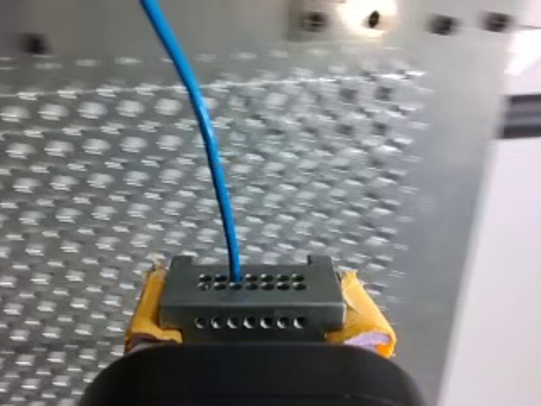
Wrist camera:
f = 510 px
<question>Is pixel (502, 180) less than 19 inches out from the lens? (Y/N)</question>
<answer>Y</answer>
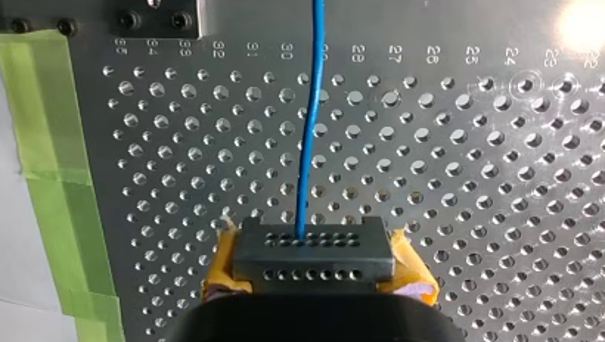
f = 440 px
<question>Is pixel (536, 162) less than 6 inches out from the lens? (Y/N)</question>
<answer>N</answer>
